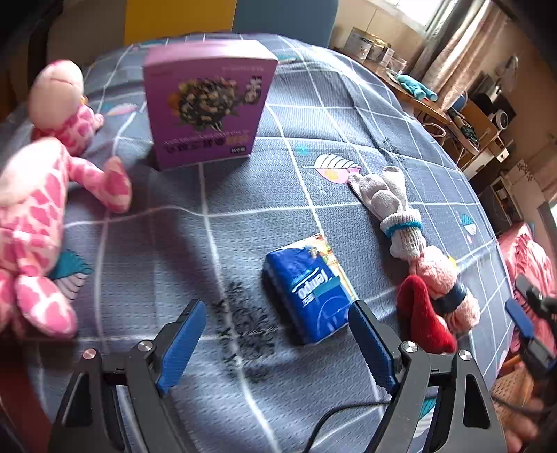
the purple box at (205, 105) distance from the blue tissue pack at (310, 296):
0.167 metres.
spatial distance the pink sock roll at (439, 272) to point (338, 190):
0.146 metres.
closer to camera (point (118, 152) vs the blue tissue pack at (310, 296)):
The blue tissue pack at (310, 296).
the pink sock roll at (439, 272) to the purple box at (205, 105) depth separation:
0.038 metres.
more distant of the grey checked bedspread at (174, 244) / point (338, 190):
Point (338, 190).
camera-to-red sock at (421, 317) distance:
0.152 metres.
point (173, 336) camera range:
0.077 metres.
